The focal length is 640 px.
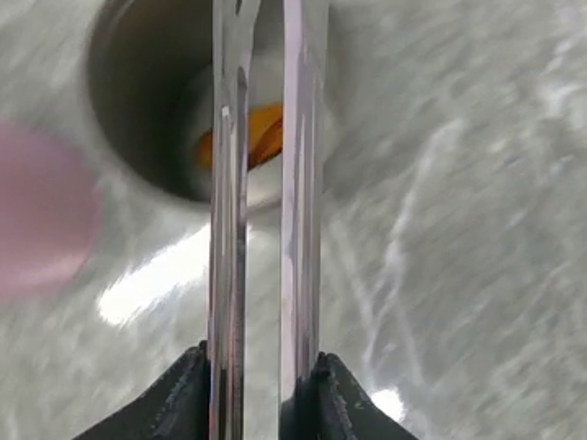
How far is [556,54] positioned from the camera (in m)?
0.40

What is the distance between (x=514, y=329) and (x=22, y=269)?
11.22 inches

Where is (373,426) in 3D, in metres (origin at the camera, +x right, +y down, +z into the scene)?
(0.012, 0.031, 0.095)

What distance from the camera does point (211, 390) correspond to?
0.415 feet

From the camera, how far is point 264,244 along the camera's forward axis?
397mm

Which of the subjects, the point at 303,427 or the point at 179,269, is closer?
the point at 303,427

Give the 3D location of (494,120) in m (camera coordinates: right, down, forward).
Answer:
(0.122, -0.060, 0.397)

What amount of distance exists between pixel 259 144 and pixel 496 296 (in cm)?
17.2

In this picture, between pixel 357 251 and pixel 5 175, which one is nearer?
pixel 5 175

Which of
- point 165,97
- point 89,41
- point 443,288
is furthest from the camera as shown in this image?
point 443,288

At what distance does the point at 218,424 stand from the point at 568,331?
12.68 inches

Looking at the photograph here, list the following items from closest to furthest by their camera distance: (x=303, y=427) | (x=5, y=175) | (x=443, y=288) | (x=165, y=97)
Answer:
(x=303, y=427) < (x=5, y=175) < (x=165, y=97) < (x=443, y=288)

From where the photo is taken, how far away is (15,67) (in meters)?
0.41

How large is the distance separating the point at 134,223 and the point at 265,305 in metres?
0.10

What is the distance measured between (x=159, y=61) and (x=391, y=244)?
0.567ft

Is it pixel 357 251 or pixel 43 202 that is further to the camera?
pixel 357 251

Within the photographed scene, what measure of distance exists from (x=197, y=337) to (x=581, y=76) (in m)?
0.28

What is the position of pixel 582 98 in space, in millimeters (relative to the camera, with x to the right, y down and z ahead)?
(175, -73, 396)

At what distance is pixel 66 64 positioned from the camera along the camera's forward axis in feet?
1.33

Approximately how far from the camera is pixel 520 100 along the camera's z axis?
39.7 cm

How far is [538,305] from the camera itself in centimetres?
39.1

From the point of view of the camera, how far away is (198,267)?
39.8 cm

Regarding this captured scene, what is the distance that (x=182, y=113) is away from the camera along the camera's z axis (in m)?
0.39
